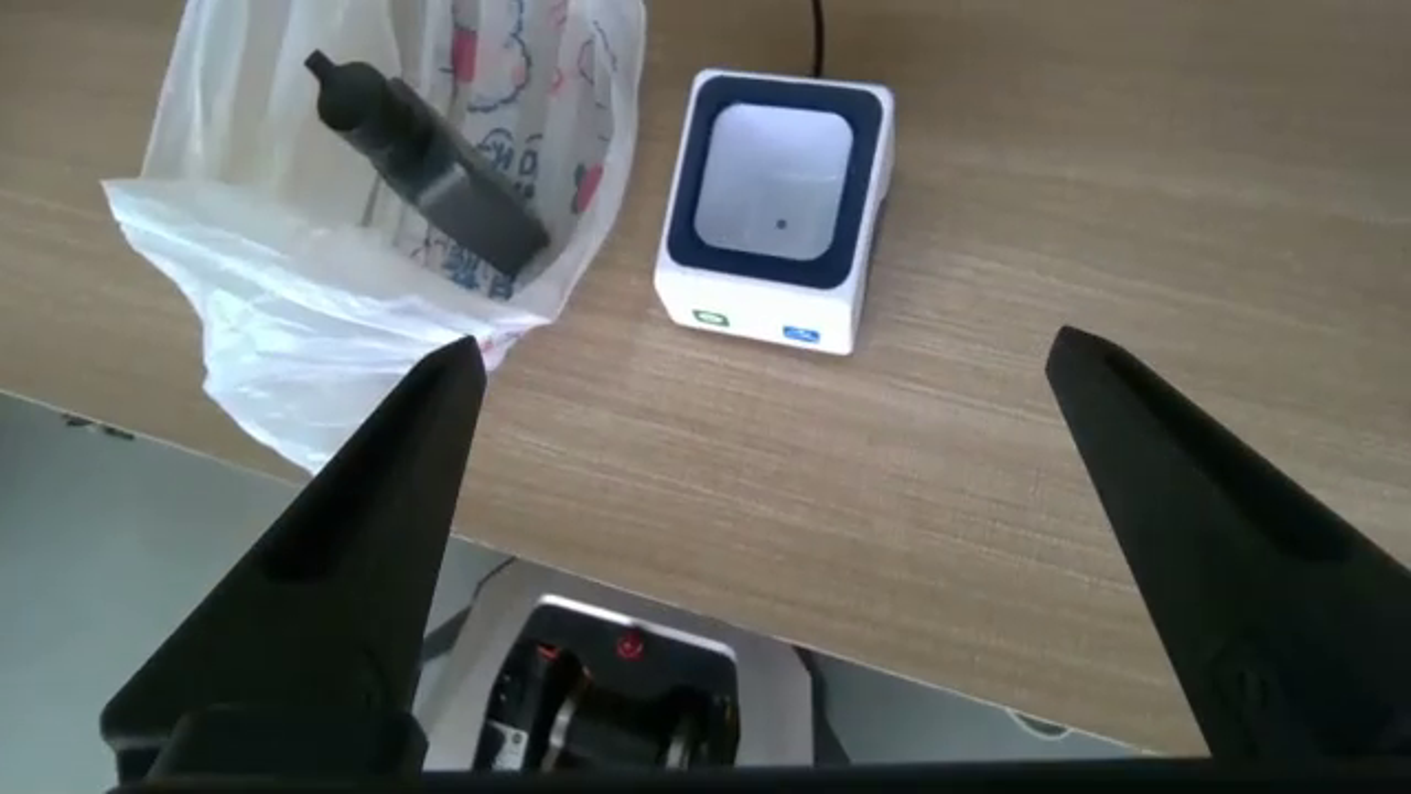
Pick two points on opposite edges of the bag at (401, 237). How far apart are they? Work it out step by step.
True size ≈ 22.5 cm
Endpoints: (126, 237), (605, 237)
Apparent size = 605 - 126 = 479 px
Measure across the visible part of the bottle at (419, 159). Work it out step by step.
True size ≈ 3.7 cm
Endpoints: (393, 188), (450, 126)
Apparent size = sqrt((450 - 393)^2 + (188 - 126)^2) = 84 px
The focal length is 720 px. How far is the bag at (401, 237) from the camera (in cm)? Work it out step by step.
Depth = focal length * true size / apparent size = 720 * 22.5 / 479 = 33.8 cm
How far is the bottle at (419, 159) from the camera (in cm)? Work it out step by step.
Depth = focal length * true size / apparent size = 720 * 3.7 / 84 = 31.7 cm
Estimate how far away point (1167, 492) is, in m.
0.092
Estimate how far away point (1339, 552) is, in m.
0.074
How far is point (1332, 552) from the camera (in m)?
0.074
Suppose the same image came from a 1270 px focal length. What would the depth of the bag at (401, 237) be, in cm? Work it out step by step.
Depth = focal length * true size / apparent size = 1270 * 22.5 / 479 = 59.7 cm
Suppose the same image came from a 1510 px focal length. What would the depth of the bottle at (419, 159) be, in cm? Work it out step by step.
Depth = focal length * true size / apparent size = 1510 * 3.7 / 84 = 66.5 cm
